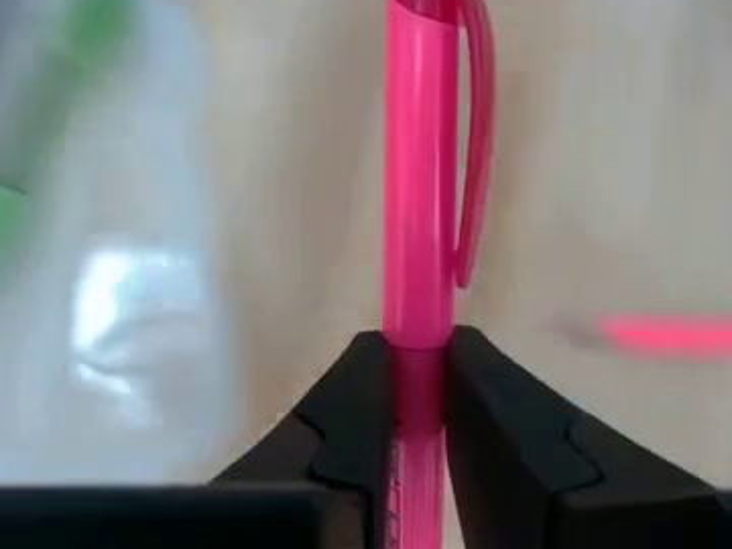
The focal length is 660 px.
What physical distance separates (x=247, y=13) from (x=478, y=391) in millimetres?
166

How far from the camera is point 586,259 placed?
0.673ft

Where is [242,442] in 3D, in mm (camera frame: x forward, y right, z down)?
(197, -36, 50)

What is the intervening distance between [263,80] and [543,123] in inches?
3.54

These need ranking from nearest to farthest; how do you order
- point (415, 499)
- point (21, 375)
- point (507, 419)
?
point (507, 419), point (415, 499), point (21, 375)

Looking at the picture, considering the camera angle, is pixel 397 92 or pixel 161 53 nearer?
pixel 397 92

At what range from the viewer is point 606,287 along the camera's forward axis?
0.20m

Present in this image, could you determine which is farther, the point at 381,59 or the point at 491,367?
the point at 381,59

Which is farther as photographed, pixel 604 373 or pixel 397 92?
pixel 604 373

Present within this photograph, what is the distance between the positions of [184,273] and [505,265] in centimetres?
9.8

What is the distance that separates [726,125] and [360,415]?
0.19 m

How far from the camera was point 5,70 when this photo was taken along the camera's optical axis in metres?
0.20

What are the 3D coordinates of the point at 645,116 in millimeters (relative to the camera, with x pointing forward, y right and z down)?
(209, 90, -51)

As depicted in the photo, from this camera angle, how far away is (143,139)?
19.9 centimetres

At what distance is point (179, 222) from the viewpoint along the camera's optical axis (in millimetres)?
198

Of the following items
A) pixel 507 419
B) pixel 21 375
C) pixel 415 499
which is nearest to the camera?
pixel 507 419

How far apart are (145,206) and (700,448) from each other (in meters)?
0.18

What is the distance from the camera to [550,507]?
63 mm

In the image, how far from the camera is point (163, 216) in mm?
198

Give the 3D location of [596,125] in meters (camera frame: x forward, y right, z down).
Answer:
(0.208, 0.074, -0.048)

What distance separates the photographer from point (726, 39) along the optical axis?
0.696ft

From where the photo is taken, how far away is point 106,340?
0.19m

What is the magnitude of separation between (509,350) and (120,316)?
0.12 meters
